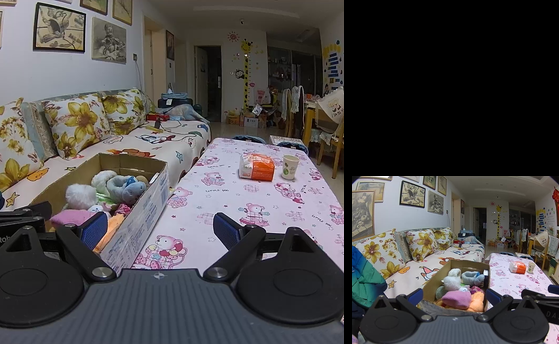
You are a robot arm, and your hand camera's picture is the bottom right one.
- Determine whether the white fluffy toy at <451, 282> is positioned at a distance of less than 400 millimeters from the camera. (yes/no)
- yes
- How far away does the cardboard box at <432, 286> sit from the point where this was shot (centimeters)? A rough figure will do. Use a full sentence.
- The estimated depth of the cardboard box at <432, 286> from the camera is 32 centimeters.
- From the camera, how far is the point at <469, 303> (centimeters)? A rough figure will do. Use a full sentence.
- The estimated depth of the point at <469, 303> from the camera is 24 centimeters.
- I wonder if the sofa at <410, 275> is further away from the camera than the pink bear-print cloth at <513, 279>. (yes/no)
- yes
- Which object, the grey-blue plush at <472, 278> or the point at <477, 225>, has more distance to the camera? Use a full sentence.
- Measured from the camera, the farther of the grey-blue plush at <472, 278> and the point at <477, 225> is the point at <477, 225>.
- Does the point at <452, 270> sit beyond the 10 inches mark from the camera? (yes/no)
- yes
